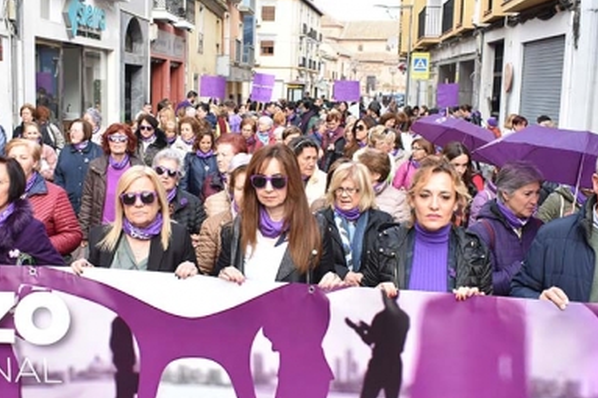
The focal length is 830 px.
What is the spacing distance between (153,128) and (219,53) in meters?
35.4

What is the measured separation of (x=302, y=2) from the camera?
254 feet

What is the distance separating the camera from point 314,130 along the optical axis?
55.9ft

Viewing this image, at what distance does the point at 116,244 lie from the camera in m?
4.24

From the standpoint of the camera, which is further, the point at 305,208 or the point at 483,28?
the point at 483,28

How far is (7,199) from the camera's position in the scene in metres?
4.35

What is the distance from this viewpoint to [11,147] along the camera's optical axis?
5950mm

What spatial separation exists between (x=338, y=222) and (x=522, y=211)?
1070 mm

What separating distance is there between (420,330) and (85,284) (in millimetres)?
1493

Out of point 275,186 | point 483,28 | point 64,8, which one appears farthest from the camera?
point 483,28

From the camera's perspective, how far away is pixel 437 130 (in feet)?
31.0

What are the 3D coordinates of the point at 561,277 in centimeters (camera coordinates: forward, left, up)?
(388, -120, -36)

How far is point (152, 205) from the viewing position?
4.23m

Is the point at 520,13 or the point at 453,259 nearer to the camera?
the point at 453,259

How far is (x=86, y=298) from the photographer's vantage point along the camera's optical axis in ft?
12.1

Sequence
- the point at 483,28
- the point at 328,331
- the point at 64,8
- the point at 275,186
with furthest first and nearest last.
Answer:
the point at 483,28
the point at 64,8
the point at 275,186
the point at 328,331

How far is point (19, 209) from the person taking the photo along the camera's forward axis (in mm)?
4391

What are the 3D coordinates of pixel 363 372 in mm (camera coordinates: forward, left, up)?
(3538, -271, -736)

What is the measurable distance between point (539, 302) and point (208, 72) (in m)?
37.4

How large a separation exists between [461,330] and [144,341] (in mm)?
1369

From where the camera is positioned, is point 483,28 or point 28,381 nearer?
point 28,381

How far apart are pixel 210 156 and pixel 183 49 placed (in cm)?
2539

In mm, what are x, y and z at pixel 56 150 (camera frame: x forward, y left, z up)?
(11789, 3461, 693)
